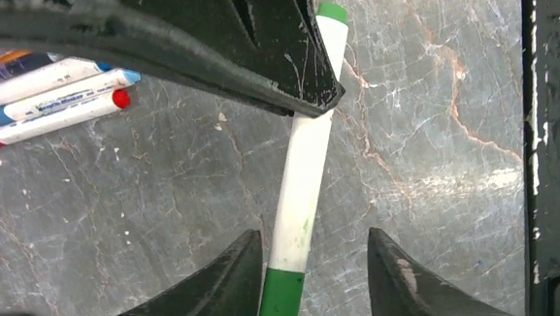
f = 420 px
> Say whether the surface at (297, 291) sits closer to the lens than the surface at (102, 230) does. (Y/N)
Y
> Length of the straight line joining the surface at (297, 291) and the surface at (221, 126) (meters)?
It's about 0.185 m.
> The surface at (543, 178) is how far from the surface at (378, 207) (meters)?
About 0.120 m, straight-line.
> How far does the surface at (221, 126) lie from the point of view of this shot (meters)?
About 0.298 m.
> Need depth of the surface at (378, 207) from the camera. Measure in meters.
Looks like 0.296 m.
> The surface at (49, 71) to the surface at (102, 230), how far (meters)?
Just about 0.113 m.
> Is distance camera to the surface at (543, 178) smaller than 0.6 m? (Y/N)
Y
